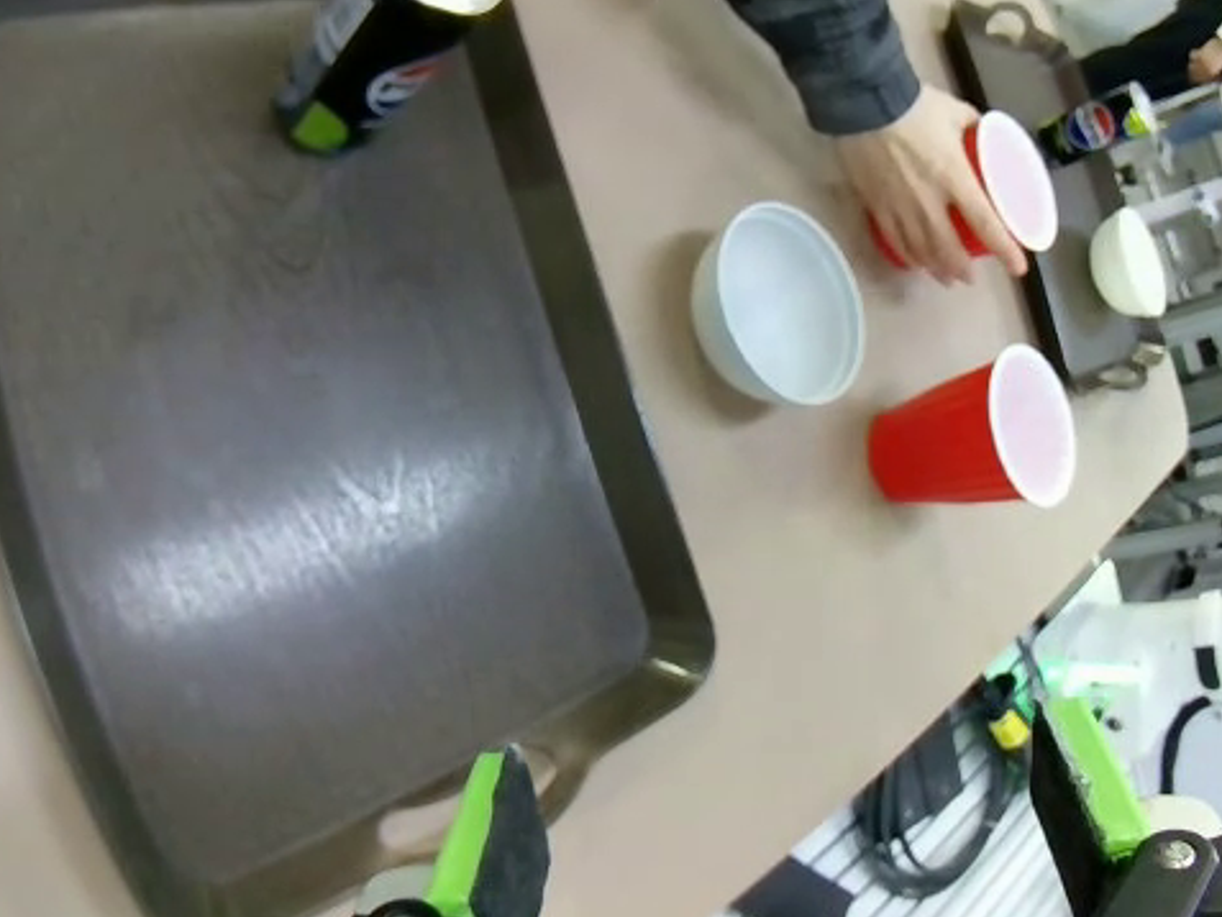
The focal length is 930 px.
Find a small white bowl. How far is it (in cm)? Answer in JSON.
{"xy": [777, 295], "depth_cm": 55.3}
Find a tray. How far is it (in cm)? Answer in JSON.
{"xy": [334, 516], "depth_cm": 36.3}
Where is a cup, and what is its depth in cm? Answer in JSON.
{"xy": [987, 436], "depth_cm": 51.0}
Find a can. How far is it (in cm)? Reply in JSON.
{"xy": [408, 1], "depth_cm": 29.4}
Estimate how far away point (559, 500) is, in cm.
44.3
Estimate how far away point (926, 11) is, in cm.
81.6
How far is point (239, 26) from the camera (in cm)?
36.3
